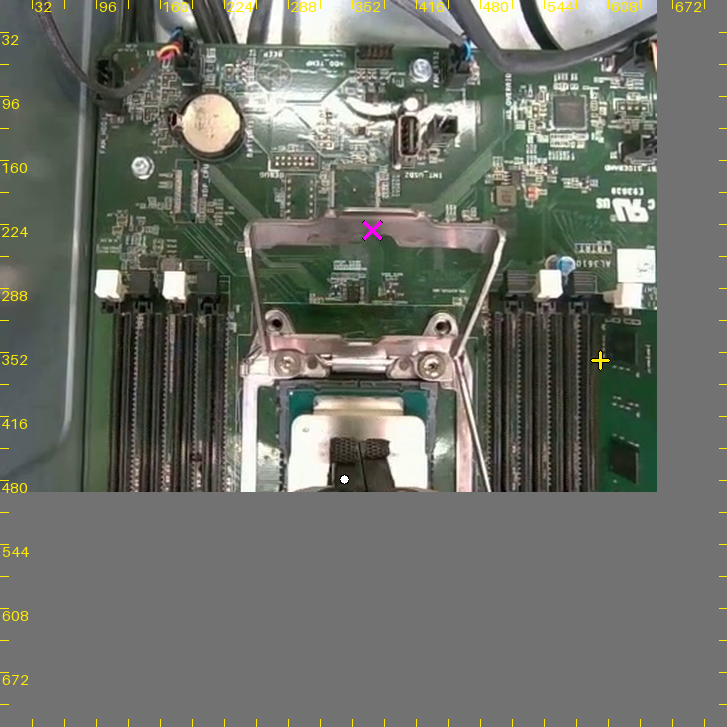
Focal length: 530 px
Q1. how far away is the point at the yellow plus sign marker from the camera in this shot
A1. 0.169 m.

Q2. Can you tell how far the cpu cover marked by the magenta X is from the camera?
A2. 0.174 m.

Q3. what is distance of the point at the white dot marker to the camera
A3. 0.134 m.

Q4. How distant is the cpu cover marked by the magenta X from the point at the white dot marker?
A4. 0.077 m.

